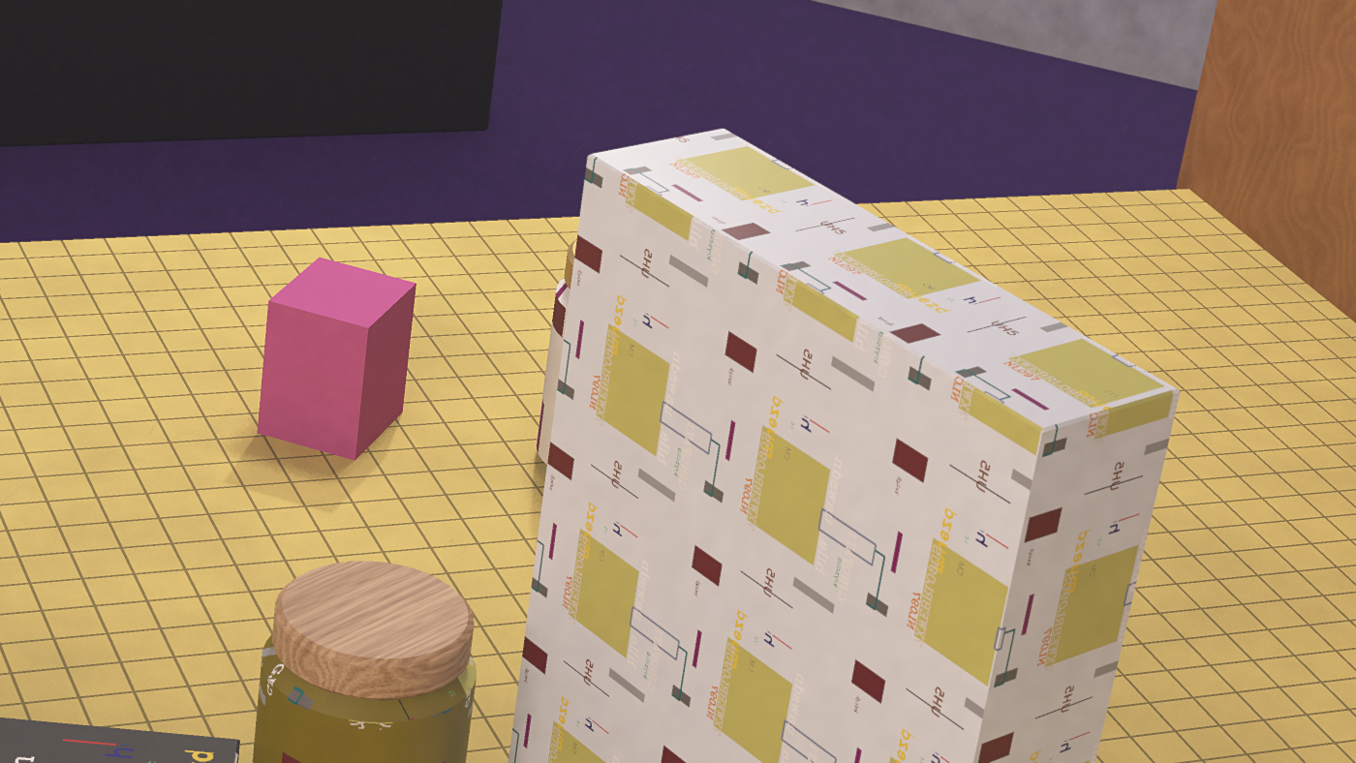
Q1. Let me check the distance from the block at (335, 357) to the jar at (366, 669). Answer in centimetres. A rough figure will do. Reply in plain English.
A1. The segment joining the block at (335, 357) and the jar at (366, 669) has a length of 37 cm.

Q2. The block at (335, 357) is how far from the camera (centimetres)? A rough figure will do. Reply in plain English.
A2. The image puts the block at (335, 357) at a depth of 132 cm.

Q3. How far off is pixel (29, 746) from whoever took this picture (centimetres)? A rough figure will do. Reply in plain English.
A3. Pixel (29, 746) lies at roughly 103 cm from the camera.

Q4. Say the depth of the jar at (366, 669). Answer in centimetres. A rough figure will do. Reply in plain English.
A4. The range from the camera to the jar at (366, 669) is 96 cm.

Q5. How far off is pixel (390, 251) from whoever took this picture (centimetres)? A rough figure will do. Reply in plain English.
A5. Pixel (390, 251) has a depth from the camera of 153 cm.

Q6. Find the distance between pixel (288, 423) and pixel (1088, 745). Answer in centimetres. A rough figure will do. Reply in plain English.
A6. The estimated distance from pixel (1088, 745) to pixel (288, 423) is 53 cm.

